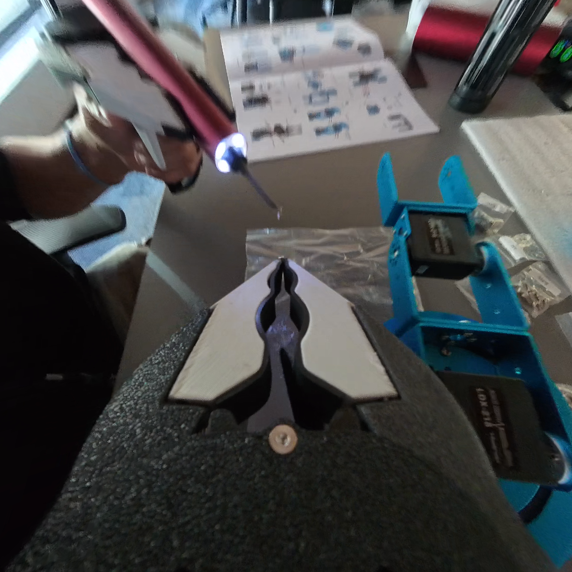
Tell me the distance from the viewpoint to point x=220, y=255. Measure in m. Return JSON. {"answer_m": 0.266}
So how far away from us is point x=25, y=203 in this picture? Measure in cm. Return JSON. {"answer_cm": 30.7}
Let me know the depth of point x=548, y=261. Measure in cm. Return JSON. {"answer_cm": 25.1}
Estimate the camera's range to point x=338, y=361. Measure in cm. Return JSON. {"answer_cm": 7.3}
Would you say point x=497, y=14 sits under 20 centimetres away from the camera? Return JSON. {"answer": false}
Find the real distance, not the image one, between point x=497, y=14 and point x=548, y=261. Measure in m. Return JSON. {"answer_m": 0.309}
